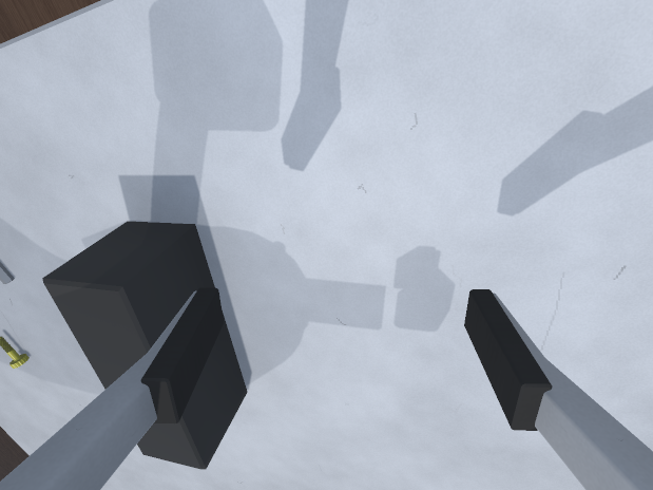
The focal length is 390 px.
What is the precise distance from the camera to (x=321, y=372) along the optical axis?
0.221 meters

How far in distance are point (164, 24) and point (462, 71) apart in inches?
4.26

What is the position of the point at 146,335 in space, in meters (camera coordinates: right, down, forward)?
(-0.074, 0.037, 0.161)

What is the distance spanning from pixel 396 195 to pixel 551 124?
56 millimetres

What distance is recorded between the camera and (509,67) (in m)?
0.121

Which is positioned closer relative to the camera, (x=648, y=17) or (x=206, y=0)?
(x=648, y=17)

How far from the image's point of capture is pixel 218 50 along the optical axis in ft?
0.469

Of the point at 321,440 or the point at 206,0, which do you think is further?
the point at 321,440

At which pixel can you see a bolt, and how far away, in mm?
[13, 353], 301 mm

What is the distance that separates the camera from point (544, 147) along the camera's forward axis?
12.9 centimetres

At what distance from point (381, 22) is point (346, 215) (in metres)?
0.071

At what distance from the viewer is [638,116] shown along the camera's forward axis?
11.8cm

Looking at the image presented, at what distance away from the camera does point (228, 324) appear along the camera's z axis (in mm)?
222

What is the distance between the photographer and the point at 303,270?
0.611 feet

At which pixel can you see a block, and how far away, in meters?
(134, 312), 0.154 meters

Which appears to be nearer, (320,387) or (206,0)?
(206,0)

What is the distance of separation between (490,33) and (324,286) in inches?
4.74

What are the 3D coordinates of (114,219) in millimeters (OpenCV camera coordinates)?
(-110, -13, 204)

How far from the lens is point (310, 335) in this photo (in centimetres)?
20.8
